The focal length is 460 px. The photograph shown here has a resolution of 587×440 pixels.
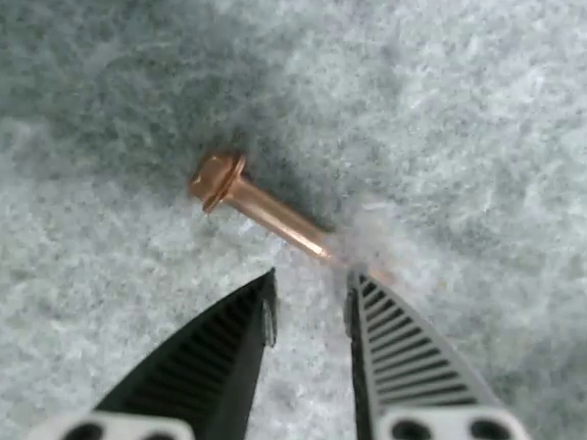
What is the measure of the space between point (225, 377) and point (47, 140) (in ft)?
0.299

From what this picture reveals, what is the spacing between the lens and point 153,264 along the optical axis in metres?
0.148

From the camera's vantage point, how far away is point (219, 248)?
15.2cm

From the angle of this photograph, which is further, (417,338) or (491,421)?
(417,338)

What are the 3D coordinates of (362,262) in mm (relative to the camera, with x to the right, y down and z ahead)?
(24, 15, 162)

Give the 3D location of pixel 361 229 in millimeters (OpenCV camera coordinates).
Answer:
(24, 3, 160)

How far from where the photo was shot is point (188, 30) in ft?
0.456

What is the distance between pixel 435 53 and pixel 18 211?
14.1 cm

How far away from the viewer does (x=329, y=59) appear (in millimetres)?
148

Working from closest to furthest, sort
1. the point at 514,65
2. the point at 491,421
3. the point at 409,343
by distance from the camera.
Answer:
the point at 491,421 < the point at 409,343 < the point at 514,65

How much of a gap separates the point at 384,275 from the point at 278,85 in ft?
0.246

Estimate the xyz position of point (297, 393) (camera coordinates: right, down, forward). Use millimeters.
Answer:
(1, 62, 165)

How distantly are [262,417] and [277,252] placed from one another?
60mm

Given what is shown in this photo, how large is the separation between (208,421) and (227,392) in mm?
10

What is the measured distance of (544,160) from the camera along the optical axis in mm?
170

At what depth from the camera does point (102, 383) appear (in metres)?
0.151

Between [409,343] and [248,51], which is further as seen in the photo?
[248,51]

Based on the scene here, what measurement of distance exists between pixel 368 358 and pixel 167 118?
93mm

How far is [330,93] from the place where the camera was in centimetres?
15.0

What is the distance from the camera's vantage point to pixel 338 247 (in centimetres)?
15.9

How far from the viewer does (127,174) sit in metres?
0.142

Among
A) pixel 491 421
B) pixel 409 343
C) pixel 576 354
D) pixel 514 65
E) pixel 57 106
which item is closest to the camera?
pixel 491 421

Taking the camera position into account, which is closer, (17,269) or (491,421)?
(491,421)
